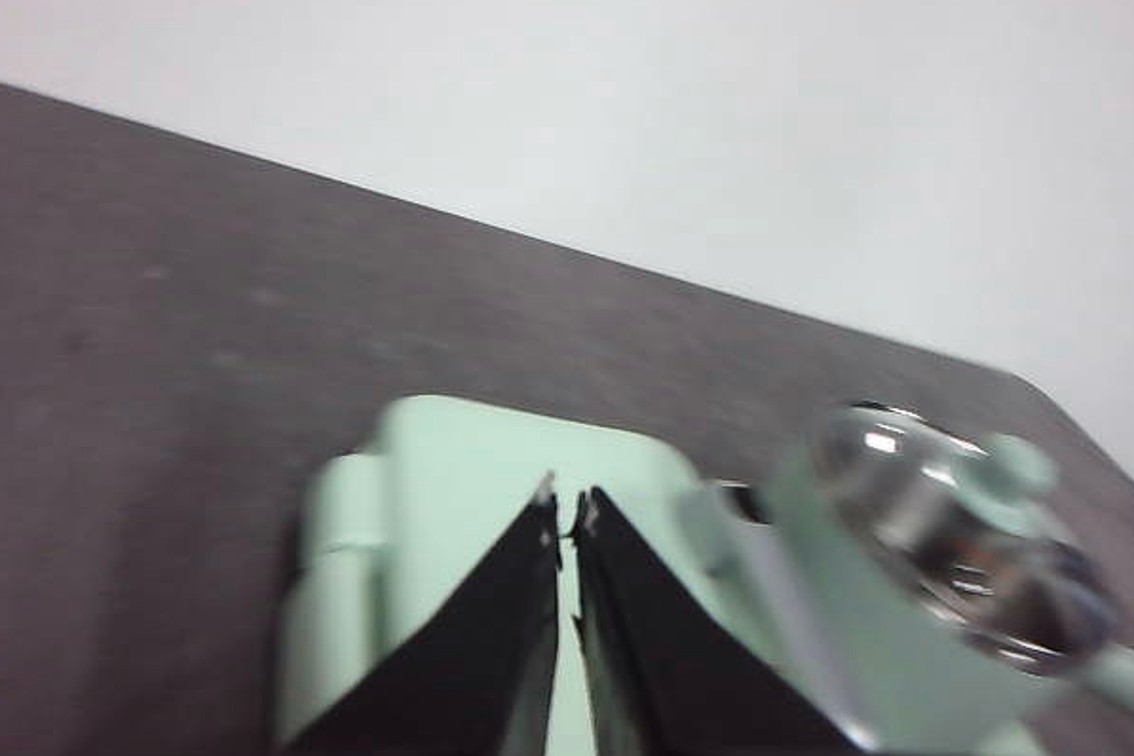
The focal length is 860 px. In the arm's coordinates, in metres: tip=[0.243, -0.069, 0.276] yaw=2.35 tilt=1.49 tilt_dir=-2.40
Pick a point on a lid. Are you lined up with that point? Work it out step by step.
Lid: pixel (941, 508)
Going straight down, the gripper lands: below the image
Gap right in the image ~ 0.221 m
Gap up in the image ~ 0.220 m
Image right, in the arm's axes = (cos(yaw), sin(yaw)) = (cos(2.35), sin(2.35)) = (-0.703, 0.711)
Image up, in the arm's axes = (-sin(yaw), cos(yaw)) = (-0.711, -0.703)
Move = gap right * image right + gap up * image up = 0.221 * (-0.703, 0.711) + 0.220 * (-0.711, -0.703) = (-0.312, 0.002) m
Goal = tip + move = (0.243, -0.069) + (-0.312, 0.002) = (-0.069, -0.067) m
Distance to move = sqrt((-0.312)**2 + 0.002**2) = 0.312 m
Lined up (within 0.02 m)? 0.312 >= 0.02, so no
